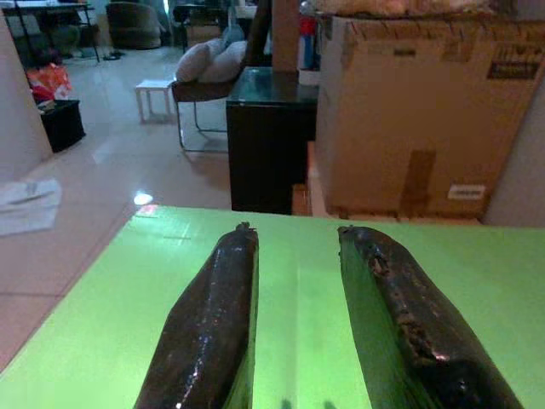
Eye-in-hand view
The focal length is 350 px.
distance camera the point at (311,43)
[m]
about 1.110 meters
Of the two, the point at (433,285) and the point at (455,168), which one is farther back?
the point at (455,168)
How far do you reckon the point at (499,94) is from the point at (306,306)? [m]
about 0.479 meters
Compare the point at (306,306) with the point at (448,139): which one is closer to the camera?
the point at (306,306)
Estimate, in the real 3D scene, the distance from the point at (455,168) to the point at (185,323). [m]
about 0.652 meters
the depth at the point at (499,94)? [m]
about 0.539 meters
